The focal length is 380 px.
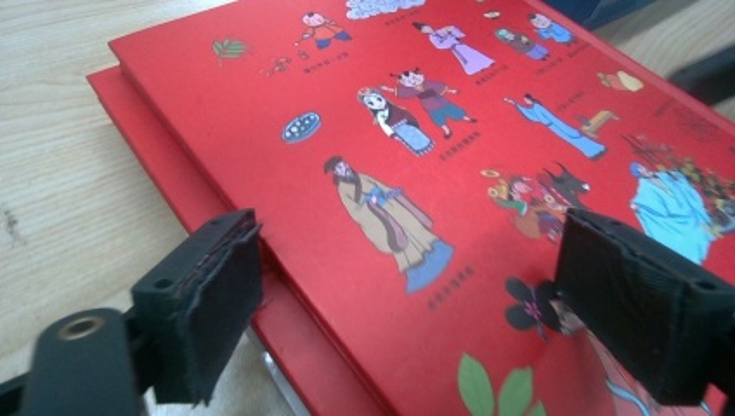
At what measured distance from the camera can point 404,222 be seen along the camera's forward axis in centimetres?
9.7

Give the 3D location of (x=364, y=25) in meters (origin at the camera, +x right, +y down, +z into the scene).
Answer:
(-0.001, -0.075, 0.153)

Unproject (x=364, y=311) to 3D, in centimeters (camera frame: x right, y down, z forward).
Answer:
(-0.1, 2.3, 8.4)

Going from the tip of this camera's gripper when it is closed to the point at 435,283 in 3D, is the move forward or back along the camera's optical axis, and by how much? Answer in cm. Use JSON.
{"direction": "back", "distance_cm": 2.5}

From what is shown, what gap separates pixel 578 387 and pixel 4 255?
16.6 cm

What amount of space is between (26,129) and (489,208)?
17.2 centimetres

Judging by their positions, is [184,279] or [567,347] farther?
[567,347]

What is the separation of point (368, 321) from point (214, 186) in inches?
2.19

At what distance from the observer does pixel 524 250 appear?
0.317 ft

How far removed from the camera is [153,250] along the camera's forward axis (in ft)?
0.41

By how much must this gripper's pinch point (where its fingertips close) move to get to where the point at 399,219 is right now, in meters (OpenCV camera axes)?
(-0.001, -0.005, -0.016)

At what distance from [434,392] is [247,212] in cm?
5.6

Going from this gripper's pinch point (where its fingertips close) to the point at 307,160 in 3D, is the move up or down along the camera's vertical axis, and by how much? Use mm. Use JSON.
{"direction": "up", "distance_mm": 21}

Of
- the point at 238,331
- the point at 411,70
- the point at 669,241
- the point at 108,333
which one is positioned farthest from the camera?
the point at 411,70

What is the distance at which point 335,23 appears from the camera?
151mm

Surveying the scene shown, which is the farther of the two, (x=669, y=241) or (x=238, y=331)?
(x=669, y=241)

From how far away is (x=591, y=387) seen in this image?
8.1 centimetres

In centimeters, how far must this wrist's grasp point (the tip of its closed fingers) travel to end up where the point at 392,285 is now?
2.8

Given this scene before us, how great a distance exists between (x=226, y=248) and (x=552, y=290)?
0.08m

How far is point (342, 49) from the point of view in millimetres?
139

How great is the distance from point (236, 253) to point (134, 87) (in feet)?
0.29

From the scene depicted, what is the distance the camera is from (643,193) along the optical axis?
114mm

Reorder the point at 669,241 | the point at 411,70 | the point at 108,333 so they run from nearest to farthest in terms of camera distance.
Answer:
1. the point at 108,333
2. the point at 669,241
3. the point at 411,70

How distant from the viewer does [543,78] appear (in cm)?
14.8

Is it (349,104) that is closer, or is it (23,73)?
(349,104)

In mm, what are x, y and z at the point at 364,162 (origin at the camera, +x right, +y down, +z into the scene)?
(-1, -13, 106)

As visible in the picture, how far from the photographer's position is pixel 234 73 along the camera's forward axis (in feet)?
0.40
